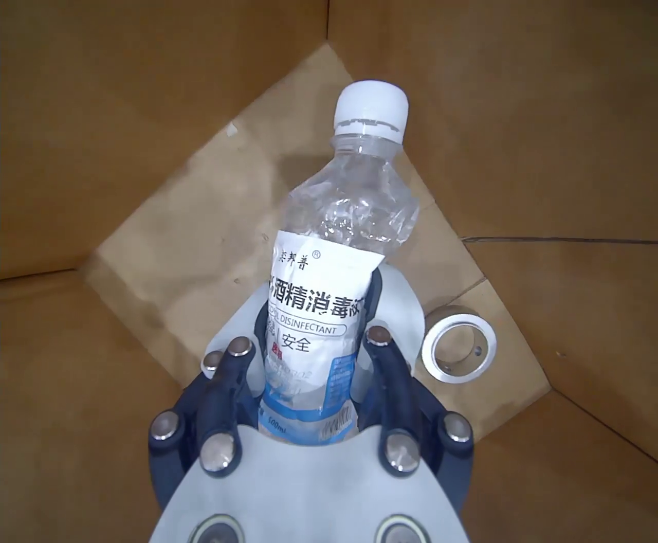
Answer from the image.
How far off is the spot at pixel (315, 499) from whoever took this picture? Round it. 0.06 m
Depth comparison between the spot at pixel (376, 439) and the spot at pixel (107, 243): which is farther? The spot at pixel (107, 243)
What's the camera's distance to the spot at pixel (221, 214)? Round it. 0.17 m
Can you see whether the spot at pixel (498, 67) or the spot at pixel (278, 264) is farther from the camera? The spot at pixel (278, 264)
What's the 3D distance the spot at pixel (498, 67) to the spot at pixel (221, 214)? Round it. 0.16 m
The spot at pixel (351, 212) — depth? Round it. 0.10 m
Q: distance between the spot at pixel (107, 243) and the spot at pixel (278, 264)? Round it. 0.15 m
